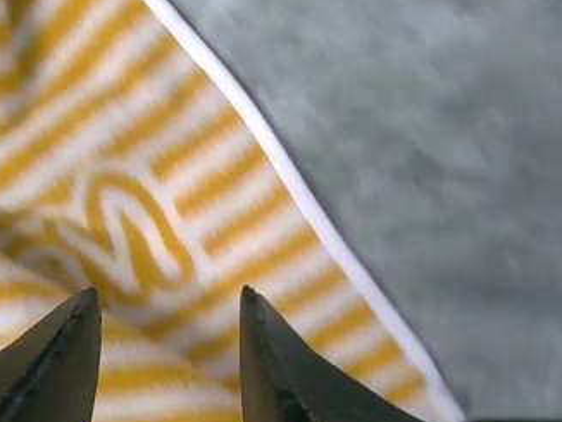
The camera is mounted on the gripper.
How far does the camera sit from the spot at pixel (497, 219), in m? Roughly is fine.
From the viewpoint of this photo, the spot at pixel (497, 219) is 0.22 m away.
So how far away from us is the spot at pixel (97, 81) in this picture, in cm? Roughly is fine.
From the viewpoint of this photo, the spot at pixel (97, 81) is 23 cm away.
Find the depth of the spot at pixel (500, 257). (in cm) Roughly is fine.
The estimated depth of the spot at pixel (500, 257) from the camera is 23 cm.
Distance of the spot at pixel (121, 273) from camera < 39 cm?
Yes
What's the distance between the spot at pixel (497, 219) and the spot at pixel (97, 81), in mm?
The estimated distance from the spot at pixel (97, 81) to the spot at pixel (497, 219) is 139 mm.
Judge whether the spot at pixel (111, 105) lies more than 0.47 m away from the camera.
No
